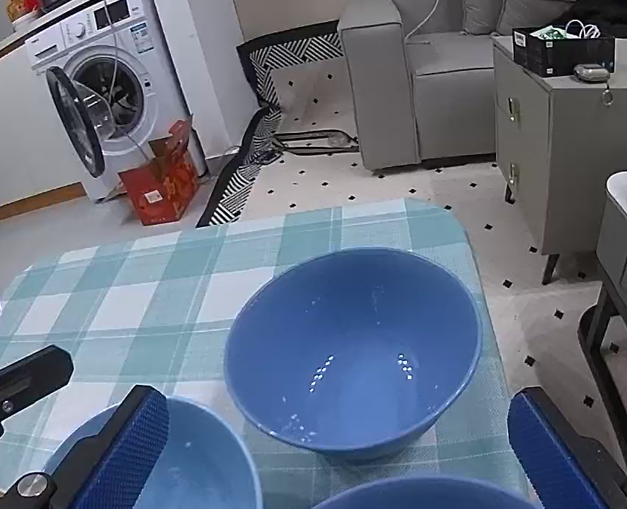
Q1. The spot at pixel (53,140) is it farther from camera than the spot at pixel (307,381)? (yes/no)
A1. yes

Q2. At what distance from the camera does the spot at pixel (88,166) appear? Measure in cm. Use a full sentence.
A2. The spot at pixel (88,166) appears at a camera distance of 161.6 cm.

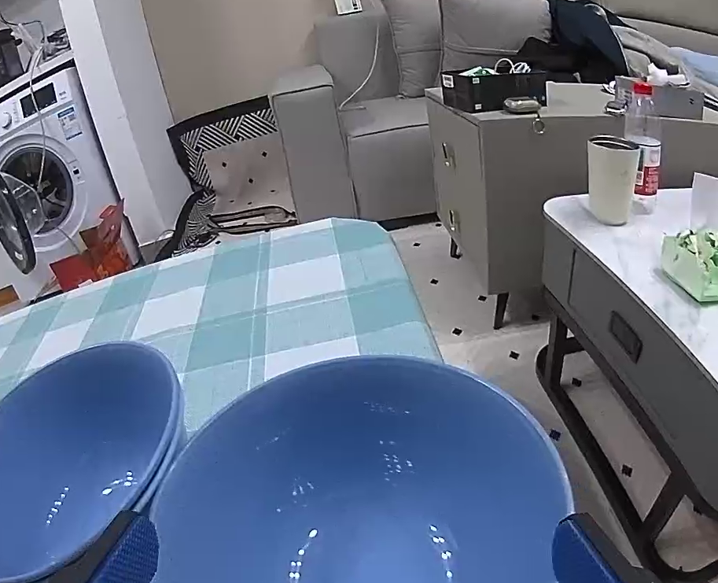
Q3. The spot at pixel (364,209) is it farther from camera than the spot at pixel (508,407)? (yes/no)
A3. yes

Q4. At what distance from the camera does the spot at pixel (473,325) appear? Measure in cm. Use a full sentence.
A4. The spot at pixel (473,325) appears at a camera distance of 110.5 cm.

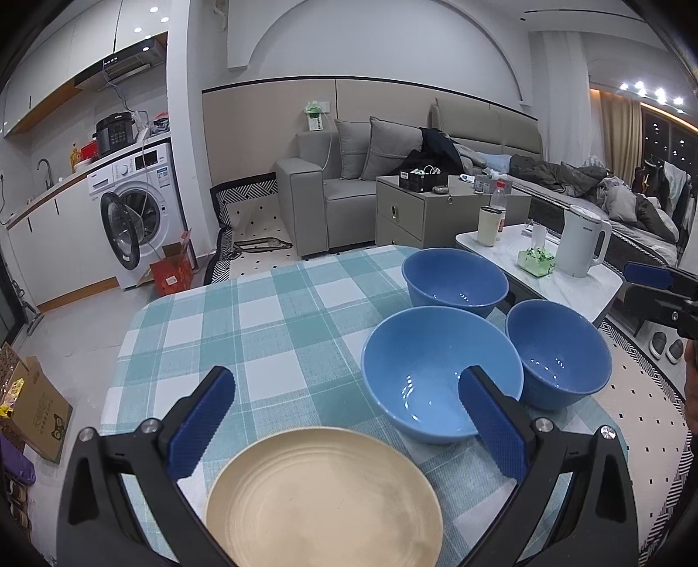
Q5. The spot at pixel (159,343) is it farther from camera than the spot at pixel (330,165)? (yes/no)
A5. no

Q6. At what distance from the camera does the spot at pixel (395,115) appear? Measure in cm. Use a full sentence.
A6. The spot at pixel (395,115) appears at a camera distance of 194.3 cm.

